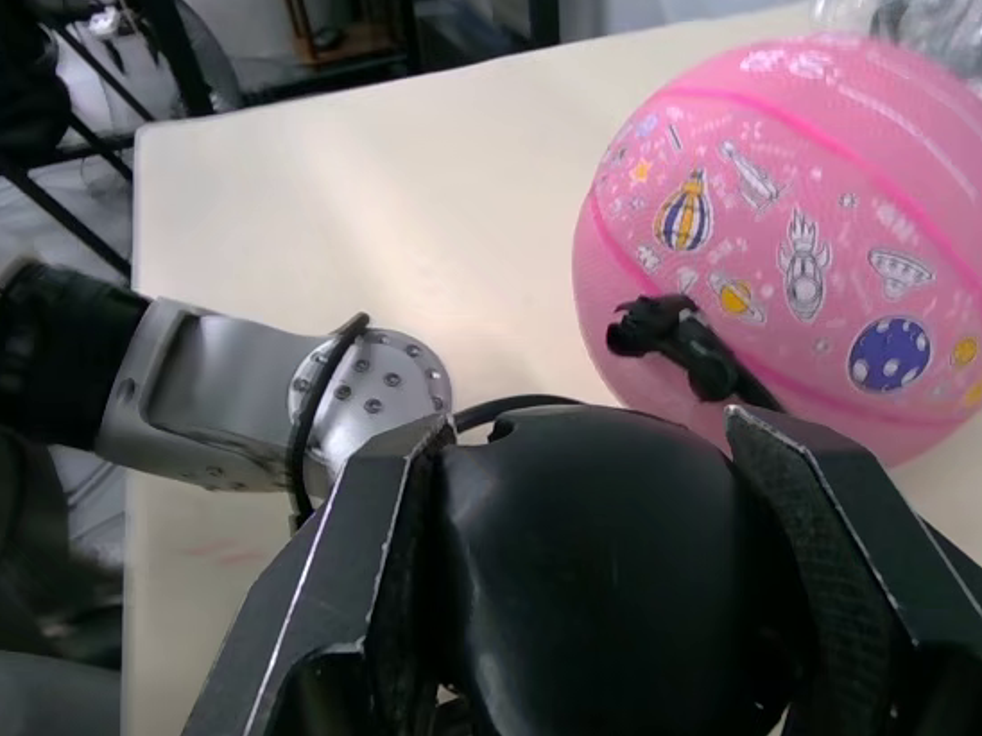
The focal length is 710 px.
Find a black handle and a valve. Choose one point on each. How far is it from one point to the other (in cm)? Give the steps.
Black handle: at (604, 607), depth ≈ 6.7 cm
Valve: at (656, 333), depth ≈ 20.5 cm
Gap in the image plane ≈ 4.8 cm
Depth gap = 20.5 − 6.7 = 13.8 cm
Total distance = √(gap in the image plane² + depth gap²) = √(4.8² + 13.8²) = 14.6 cm
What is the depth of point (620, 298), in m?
0.244
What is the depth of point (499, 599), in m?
0.067
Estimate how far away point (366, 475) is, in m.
0.075
